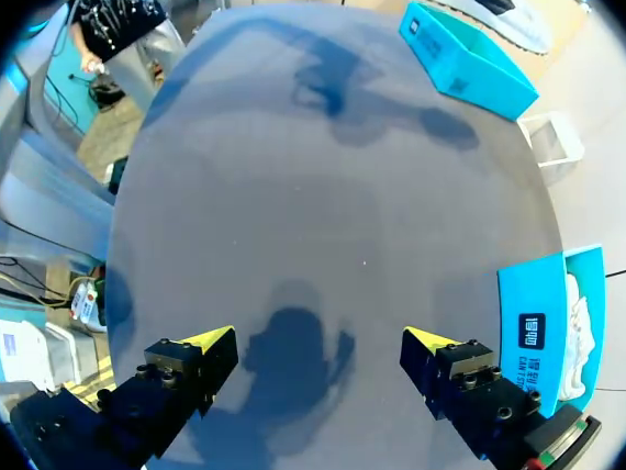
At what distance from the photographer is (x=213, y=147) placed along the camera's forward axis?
322mm

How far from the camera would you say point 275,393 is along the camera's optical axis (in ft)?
0.77

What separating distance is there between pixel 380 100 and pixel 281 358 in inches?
17.90

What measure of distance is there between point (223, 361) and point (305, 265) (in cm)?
19.6

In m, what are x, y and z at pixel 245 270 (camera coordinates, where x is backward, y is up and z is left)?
(-0.275, -0.044, 0.084)

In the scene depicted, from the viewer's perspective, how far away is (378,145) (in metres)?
0.34

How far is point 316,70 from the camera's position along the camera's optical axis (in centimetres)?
38.8

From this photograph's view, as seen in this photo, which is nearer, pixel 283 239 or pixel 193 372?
pixel 193 372

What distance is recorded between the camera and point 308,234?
11.52 inches

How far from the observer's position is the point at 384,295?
277mm

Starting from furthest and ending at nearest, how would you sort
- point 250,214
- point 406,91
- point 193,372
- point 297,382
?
point 406,91 → point 250,214 → point 297,382 → point 193,372

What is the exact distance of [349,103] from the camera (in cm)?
36.3

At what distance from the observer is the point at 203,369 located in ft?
0.23

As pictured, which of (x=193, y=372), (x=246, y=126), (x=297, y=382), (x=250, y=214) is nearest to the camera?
(x=193, y=372)

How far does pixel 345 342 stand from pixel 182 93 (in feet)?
1.76

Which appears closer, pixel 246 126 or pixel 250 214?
pixel 250 214

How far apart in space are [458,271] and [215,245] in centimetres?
34.4

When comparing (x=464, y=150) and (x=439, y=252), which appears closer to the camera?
(x=439, y=252)

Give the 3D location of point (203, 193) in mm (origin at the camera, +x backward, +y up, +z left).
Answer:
(-300, 60, 155)

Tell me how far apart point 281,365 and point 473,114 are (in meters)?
0.63

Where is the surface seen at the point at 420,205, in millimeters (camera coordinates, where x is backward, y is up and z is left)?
(-315, 45, -158)

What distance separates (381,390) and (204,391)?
25.9cm

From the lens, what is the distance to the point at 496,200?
33.3 centimetres
